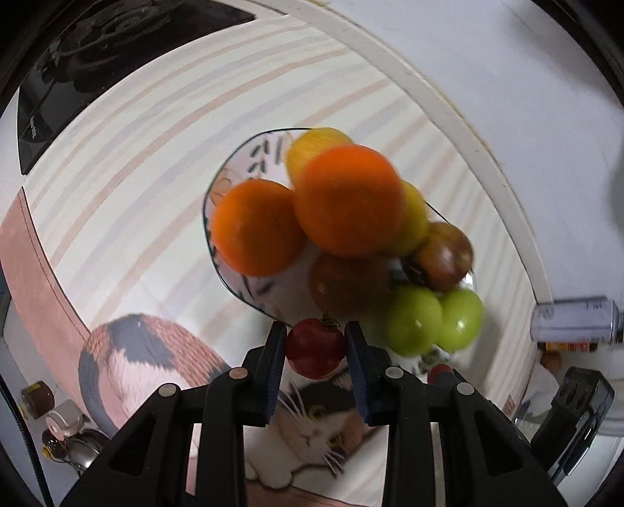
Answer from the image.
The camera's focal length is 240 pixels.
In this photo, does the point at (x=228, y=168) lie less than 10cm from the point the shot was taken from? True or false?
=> False
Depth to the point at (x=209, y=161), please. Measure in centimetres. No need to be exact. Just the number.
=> 18
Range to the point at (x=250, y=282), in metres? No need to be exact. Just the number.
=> 0.16
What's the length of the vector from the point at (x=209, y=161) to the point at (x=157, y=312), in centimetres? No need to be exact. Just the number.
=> 13
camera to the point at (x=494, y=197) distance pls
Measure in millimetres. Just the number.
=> 303
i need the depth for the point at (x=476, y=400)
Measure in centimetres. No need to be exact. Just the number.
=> 6
